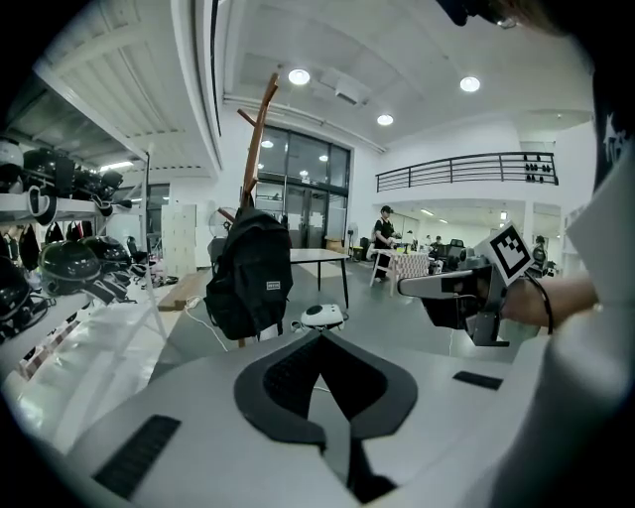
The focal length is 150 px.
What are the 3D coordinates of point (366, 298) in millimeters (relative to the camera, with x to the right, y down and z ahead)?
(838, 765, 2454)

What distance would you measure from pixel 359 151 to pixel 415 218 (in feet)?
13.537

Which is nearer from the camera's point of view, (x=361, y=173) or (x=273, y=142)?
(x=273, y=142)

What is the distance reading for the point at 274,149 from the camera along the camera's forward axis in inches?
174.27

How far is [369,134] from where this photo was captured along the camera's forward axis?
16.266ft

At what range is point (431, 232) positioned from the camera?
6058mm

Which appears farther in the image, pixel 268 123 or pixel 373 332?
pixel 268 123

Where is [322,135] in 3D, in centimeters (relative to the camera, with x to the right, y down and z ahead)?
(18.9, -442.3, 473.3)

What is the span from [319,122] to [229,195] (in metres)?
4.008

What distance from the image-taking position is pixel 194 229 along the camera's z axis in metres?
3.135

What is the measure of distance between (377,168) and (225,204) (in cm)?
634.3

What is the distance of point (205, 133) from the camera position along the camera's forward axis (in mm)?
1696

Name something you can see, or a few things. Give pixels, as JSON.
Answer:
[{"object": "backpack", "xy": [249, 277]}]

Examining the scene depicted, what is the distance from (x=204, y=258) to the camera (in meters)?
3.533

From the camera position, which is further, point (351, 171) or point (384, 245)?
point (351, 171)

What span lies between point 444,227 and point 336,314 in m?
7.005

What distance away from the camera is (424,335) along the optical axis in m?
1.433

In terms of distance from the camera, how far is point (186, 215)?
2.957 metres
